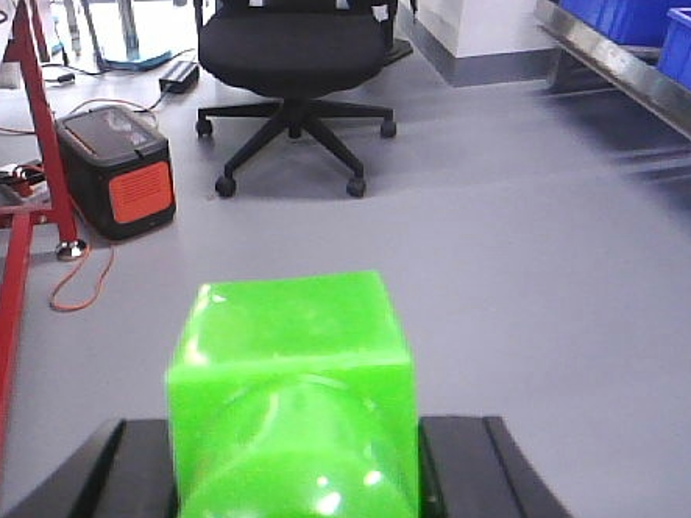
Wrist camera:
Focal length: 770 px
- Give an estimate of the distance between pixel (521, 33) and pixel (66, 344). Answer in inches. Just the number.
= 72.5
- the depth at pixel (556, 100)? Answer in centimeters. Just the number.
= 264.7
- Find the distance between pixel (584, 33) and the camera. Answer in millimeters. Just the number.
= 2315
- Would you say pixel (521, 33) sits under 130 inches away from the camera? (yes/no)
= yes
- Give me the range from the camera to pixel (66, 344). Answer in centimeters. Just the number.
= 165.7
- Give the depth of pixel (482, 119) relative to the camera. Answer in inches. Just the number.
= 99.9
